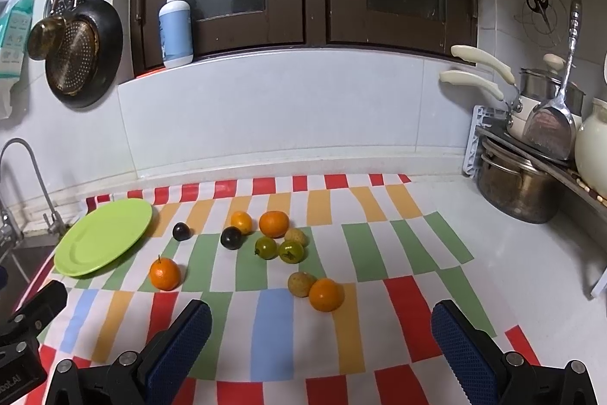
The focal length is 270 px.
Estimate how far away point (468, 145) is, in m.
0.490
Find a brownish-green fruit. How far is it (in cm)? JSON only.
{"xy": [292, 251], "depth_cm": 31.1}
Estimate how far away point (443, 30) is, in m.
0.427
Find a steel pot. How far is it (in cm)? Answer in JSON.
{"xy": [510, 183], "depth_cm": 38.5}
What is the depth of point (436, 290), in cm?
28.1
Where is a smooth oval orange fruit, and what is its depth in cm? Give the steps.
Location: (325, 296)
Opposite edges: (313, 283), (338, 307)
Size in pixels = √((338 - 313)² + (307 - 283)²) = 35 px
Physical size ≈ 3.4 cm
Distance from the camera = focal length × physical size / size in pixels = 270 × 3.4 / 35 = 26.2 cm
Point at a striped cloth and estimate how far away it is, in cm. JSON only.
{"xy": [292, 393], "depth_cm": 18.8}
